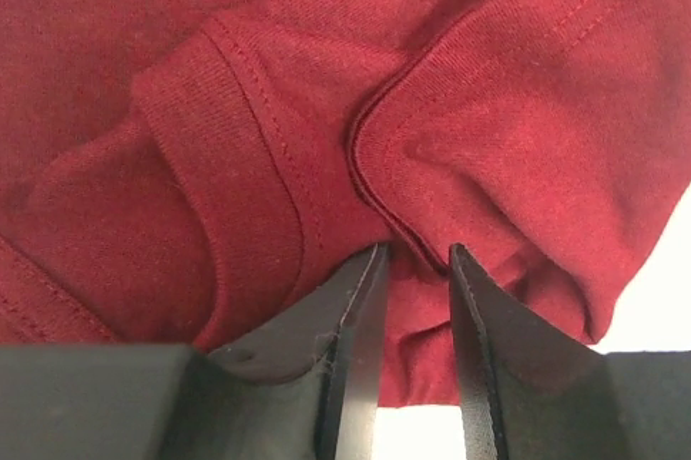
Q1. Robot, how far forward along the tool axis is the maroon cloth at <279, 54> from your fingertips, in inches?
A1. 1.0in or so.

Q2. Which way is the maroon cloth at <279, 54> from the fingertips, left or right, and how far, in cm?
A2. Roughly 3.1cm to the left for the maroon cloth at <279, 54>.

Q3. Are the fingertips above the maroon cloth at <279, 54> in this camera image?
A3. No.

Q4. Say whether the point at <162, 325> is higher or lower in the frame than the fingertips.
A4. In the frame, the point at <162, 325> appears lower than the fingertips.

